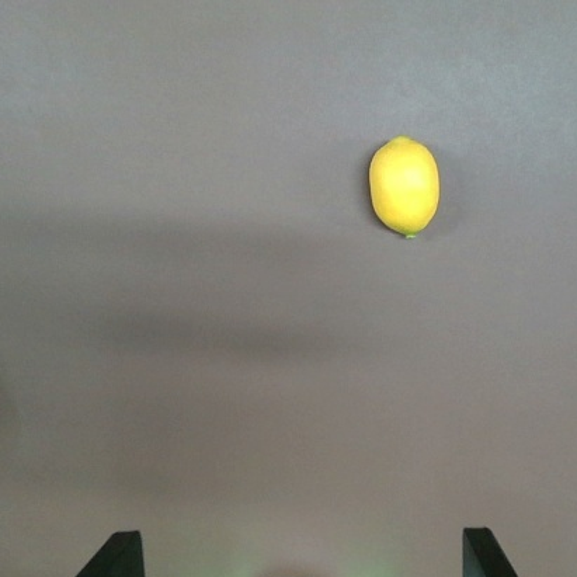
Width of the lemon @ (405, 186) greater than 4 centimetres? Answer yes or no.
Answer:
yes
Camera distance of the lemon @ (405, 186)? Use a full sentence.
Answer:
Relative to the camera, the lemon @ (405, 186) sits at a depth of 482 millimetres.
